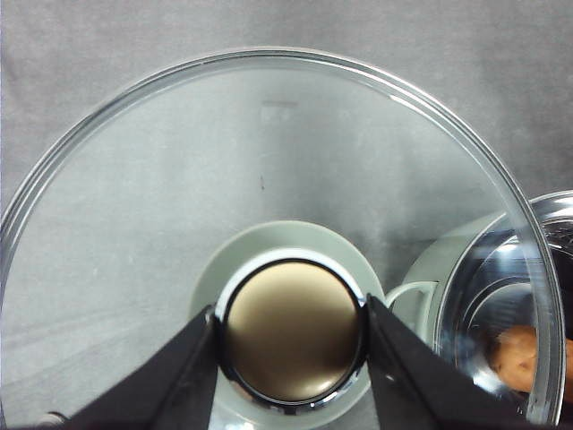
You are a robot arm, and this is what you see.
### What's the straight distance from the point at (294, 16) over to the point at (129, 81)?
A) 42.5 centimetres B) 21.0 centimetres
B)

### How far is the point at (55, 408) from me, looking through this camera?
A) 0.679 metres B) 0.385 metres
B)

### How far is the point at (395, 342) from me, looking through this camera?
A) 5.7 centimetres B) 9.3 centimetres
B)

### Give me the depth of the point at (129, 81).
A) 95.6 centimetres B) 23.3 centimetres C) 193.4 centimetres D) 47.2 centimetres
D)

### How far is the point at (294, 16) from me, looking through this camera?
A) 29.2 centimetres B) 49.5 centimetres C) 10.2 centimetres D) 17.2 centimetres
B)

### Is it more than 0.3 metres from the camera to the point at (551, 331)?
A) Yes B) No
B)

